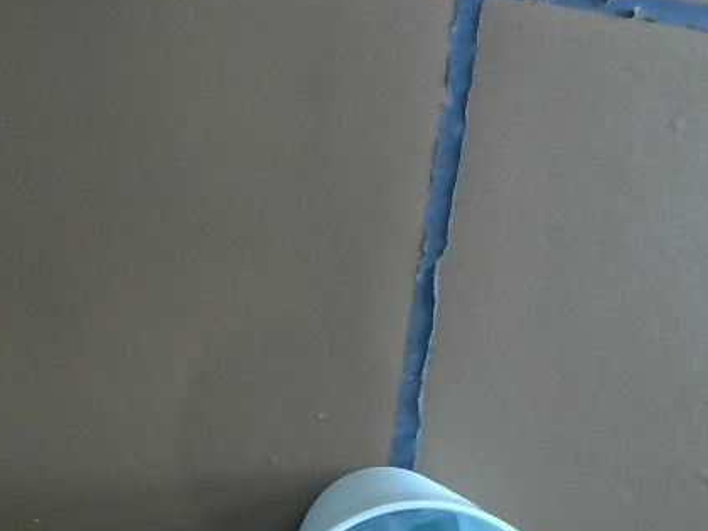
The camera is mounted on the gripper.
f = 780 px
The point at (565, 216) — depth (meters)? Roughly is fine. 0.28 m
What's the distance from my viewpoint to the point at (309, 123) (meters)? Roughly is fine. 0.27 m
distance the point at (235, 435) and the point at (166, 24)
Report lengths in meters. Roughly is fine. 0.14 m
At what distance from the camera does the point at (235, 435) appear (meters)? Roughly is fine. 0.27 m
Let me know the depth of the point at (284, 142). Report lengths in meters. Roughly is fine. 0.27 m
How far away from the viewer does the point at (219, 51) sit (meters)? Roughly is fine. 0.27 m
